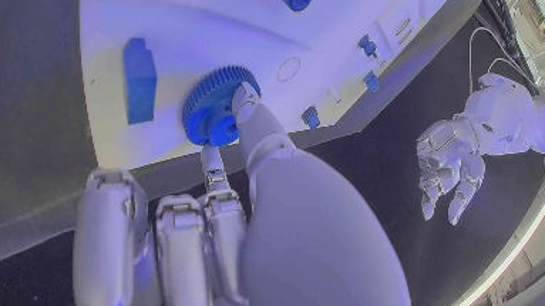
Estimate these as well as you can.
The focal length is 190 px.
If the blue block located at <138, 80> were perfectly sharp in this shot, would any blur on the gear come from it being behind the focus or in front of the focus? -> Behind the focus
If the blue block located at <138, 80> were put where the gear is and the gear where the blue block located at <138, 80> is, would the gear be moving away from the camera? -> No
